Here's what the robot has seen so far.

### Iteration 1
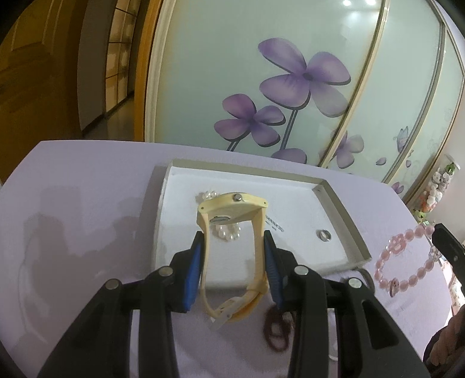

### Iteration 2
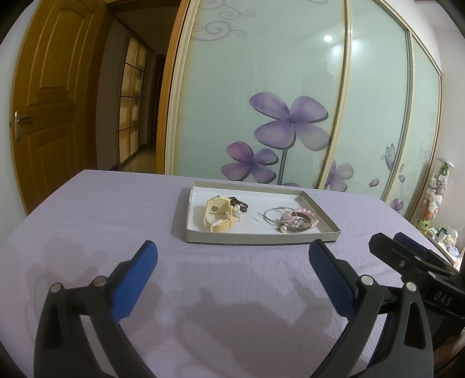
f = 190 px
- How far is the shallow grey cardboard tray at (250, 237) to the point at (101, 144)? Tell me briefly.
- Just about 84.1 inches.
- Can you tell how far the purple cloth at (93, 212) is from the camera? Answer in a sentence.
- The depth is 11.4 inches.
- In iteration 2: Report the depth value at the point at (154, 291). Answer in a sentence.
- I'd say 7.2 inches.
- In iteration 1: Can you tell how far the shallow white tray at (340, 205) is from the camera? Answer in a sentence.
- The shallow white tray at (340, 205) sits about 11.5 inches away.
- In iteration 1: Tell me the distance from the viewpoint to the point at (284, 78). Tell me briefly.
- 22.2 inches from the camera.
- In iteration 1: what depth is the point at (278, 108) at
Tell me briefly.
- 25.6 inches or so.
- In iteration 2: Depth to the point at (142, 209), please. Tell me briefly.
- Depth: 13.1 inches.
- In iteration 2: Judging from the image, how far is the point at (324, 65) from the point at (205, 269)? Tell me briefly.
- Looks like 39.1 inches.
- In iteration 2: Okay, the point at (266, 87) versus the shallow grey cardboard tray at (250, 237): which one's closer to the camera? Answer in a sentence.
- The shallow grey cardboard tray at (250, 237) sits closer.
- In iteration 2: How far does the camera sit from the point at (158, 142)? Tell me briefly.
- Roughly 29.4 inches from the viewpoint.
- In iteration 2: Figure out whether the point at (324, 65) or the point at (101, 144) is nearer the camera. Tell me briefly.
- The point at (324, 65), by the look of it.
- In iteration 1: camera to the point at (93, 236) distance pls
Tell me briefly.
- Approximately 6.6 inches.
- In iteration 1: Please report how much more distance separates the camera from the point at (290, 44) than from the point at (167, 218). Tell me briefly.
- Something like 10.1 inches.
